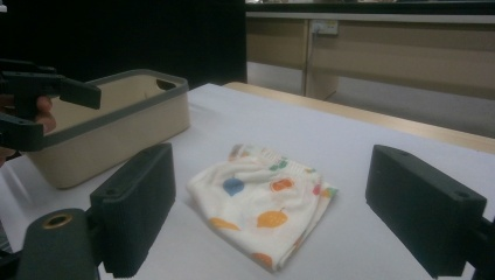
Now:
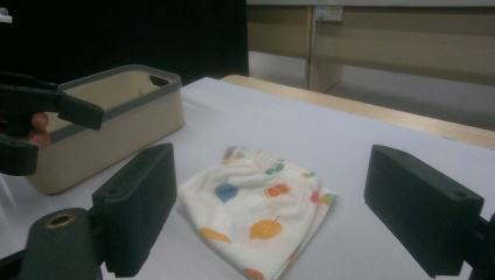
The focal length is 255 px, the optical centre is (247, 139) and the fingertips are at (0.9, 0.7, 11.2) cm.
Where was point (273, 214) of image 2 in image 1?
[278, 205]
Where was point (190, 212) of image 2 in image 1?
[200, 204]
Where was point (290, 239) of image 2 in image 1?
[295, 227]
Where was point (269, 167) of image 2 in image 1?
[273, 164]
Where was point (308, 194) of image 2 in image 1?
[311, 187]
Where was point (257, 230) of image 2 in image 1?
[264, 220]
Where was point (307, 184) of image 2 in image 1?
[310, 179]
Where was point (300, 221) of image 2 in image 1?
[304, 211]
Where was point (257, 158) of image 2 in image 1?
[262, 155]
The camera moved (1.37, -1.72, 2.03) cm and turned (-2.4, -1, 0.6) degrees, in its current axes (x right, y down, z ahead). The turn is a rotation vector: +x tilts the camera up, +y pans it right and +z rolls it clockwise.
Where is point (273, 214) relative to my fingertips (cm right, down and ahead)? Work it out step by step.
Same point in image 1: (278, 205)
Lens distortion: small
Corrected for the turn = (278, 205) rotated by (2.4, 1, -0.6) degrees = (283, 194)
Disparity in y = 194 - 214 = -20 px
Pixels from centre = 194 - 139 = 55 px
Depth = (focal length * move down - pixels from centre * move ahead) / disparity = (255 * (-1.72) - 55 * 2.03) / (-20) = (-438.6 - 111.65) / (-20) = -550.25 / (-20) = 27.5 cm
Right of the camera = (x - centre x) * depth / focal length = (273 - 247) * 27.5 / 255 = 2.8 cm
Down from the camera = (y - centre y) * depth / focal length = (214 - 139) * 27.5 / 255 = 8.1 cm
From the fingertips = (right, down, depth) - fingertips = (2.8, 8.1, 27.5) - (0.9, 0.7, 11.2) = (1.9, 7.4, 16.3) cm
Would closing now pinch that exact spot? no
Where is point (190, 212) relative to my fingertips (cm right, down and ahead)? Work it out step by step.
Same point in image 1: (200, 204)
Lens distortion: small
Corrected for the turn = (200, 204) rotated by (2.4, 1, -0.6) degrees = (206, 193)
Disparity in y = 193 - 212 = -19 px
Pixels from centre = 193 - 139 = 54 px
Depth = (focal length * move down - pixels from centre * move ahead) / disparity = (255 * (-1.72) - 54 * 2.03) / (-19) = (-438.6 - 109.62) / (-19) = -548.22 / (-19) = 28.9 cm
Right of the camera = (x - centre x) * depth / focal length = (190 - 247) * 28.9 / 255 = -6.5 cm
Down from the camera = (y - centre y) * depth / focal length = (212 - 139) * 28.9 / 255 = 8.3 cm
From the fingertips = (right, down, depth) - fingertips = (-6.5, 8.3, 28.9) - (0.9, 0.7, 11.2) = (-7.4, 7.6, 17.7) cm
Would closing now pinch that exact spot? no
